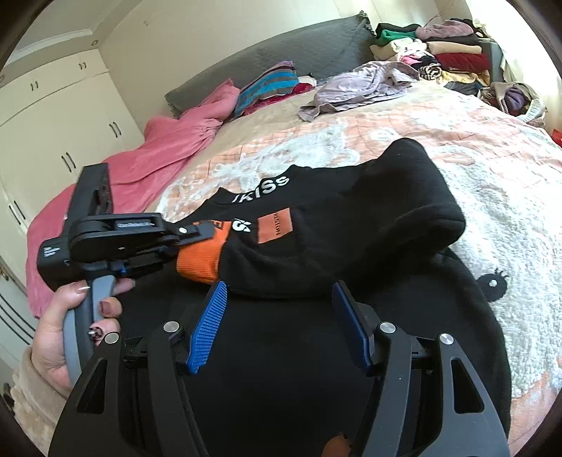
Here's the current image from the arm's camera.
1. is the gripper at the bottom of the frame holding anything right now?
No, its jaws are open over the black garment and don't appear to be gripping anything.
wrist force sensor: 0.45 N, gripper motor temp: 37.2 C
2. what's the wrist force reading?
The wrist force sensor reads 0.45 N.
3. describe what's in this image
A black garment with orange cuff detail lies on a bed in front of open blue-tipped gripper jaws, with a hand holding another device at the left and more fabrics and a clothes pile behind.
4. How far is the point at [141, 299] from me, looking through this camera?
It's about 0.228 m away.
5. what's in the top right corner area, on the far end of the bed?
a pile of folded clothes
